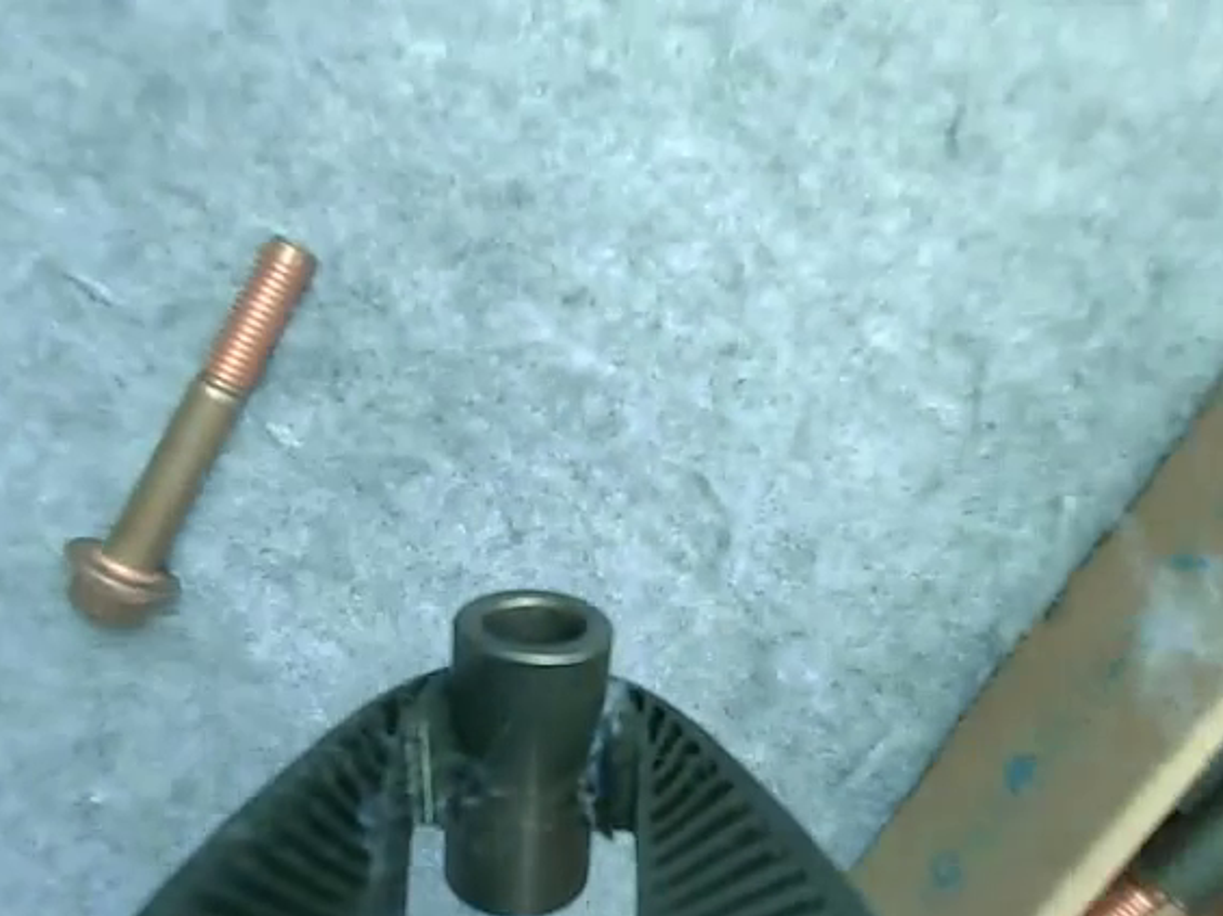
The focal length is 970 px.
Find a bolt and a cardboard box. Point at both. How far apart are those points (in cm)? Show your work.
Bolt: pixel (191, 434), depth ≈ 17.2 cm
Cardboard box: pixel (1094, 804), depth ≈ 15.1 cm
Offset in the image plane ≈ 15.9 cm
Depth offset = 17.2 - 15.1 = 2.1 cm
Total distance = √(offset in the image plane² + depth offset²) = √(15.9² + 2.1²) = 16.0 cm
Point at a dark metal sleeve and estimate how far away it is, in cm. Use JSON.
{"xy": [527, 759], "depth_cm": 11.3}
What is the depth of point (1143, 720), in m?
0.152
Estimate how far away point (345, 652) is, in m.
0.190
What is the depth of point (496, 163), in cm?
17.1
